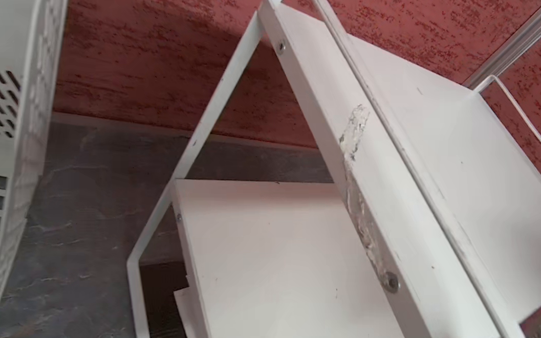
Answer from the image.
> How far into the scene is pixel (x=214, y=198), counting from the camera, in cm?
32.6 cm
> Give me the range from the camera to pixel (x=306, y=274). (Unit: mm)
325 mm
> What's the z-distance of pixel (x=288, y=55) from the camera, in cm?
18.8 cm
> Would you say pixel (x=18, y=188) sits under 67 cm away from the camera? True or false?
true
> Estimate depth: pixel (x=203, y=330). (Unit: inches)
10.1 in
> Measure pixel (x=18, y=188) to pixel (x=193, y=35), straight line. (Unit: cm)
28.7 cm
